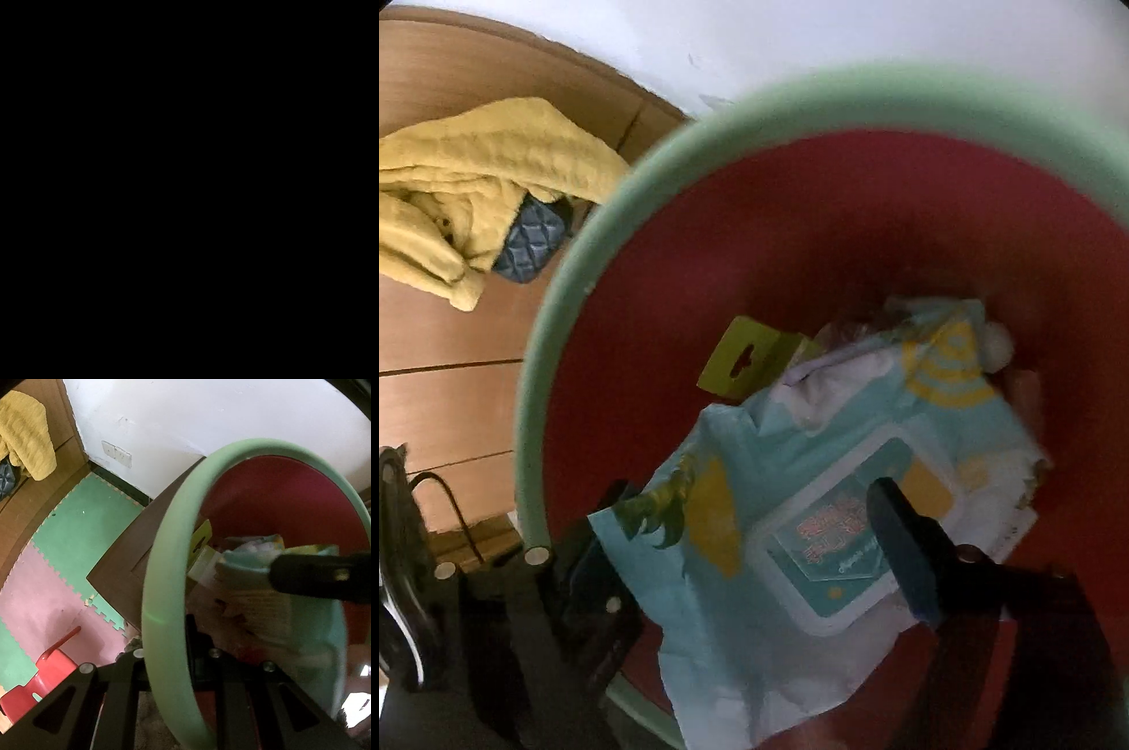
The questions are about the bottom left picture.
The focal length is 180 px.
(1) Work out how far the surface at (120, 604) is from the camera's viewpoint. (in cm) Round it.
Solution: ~27 cm
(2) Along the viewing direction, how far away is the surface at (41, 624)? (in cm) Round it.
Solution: ~64 cm
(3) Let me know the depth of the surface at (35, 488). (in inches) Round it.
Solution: ~20 in
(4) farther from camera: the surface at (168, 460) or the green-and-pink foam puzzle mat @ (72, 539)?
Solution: the green-and-pink foam puzzle mat @ (72, 539)
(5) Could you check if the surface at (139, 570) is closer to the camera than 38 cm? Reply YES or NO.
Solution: YES
